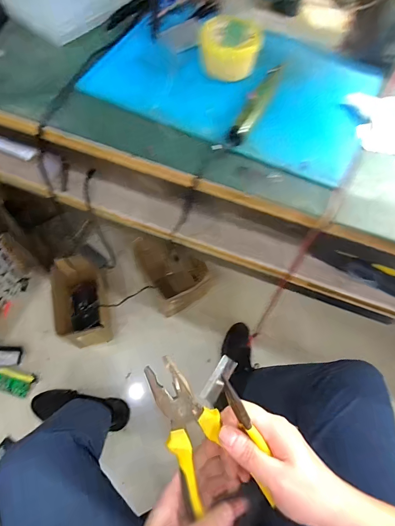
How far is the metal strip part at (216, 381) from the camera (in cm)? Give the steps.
Edge pixels: (230, 358), (205, 403)
Physical size ≈ 4.4 cm
Size in the image = √((230 - 205)² + (403 - 358)²) = 51 px
Focal length ≈ 310 px
Depth = focal length · physical size / size in the image = 310 · 4.4 / 51 = 26.7 cm
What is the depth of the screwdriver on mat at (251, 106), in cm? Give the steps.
Edge pixels: (279, 65), (231, 146)
Physical size ≈ 11.3 cm
Size in the image = √((279 - 231)² + (146 - 65)²) = 94 px
Depth = focal length · physical size / size in the image = 310 · 11.3 / 94 = 37.3 cm
